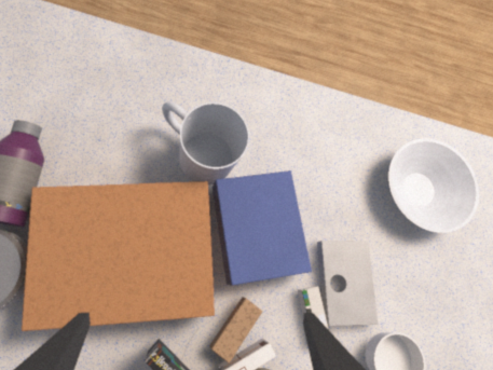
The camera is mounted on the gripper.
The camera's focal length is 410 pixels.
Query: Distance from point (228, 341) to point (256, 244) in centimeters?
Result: 10
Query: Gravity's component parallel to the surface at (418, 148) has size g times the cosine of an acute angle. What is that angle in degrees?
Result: 47
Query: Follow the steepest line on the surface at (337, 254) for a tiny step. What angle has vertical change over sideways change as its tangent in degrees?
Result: 0
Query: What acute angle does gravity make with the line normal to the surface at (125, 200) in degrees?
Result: 0
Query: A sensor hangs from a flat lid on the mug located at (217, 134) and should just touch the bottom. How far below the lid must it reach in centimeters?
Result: 9
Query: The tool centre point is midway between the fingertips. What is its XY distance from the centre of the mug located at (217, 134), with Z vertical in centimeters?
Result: 16
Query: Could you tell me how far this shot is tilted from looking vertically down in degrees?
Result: 16
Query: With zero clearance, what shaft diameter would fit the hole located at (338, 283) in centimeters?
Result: 2
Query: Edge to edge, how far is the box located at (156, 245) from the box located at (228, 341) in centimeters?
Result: 2
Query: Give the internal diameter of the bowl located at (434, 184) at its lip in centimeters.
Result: 11
